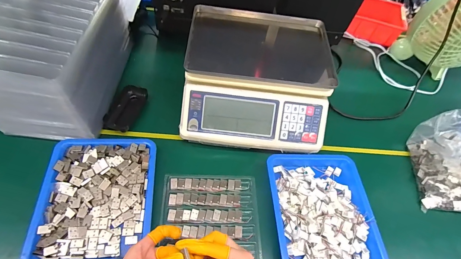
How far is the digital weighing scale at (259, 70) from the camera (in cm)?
50.6
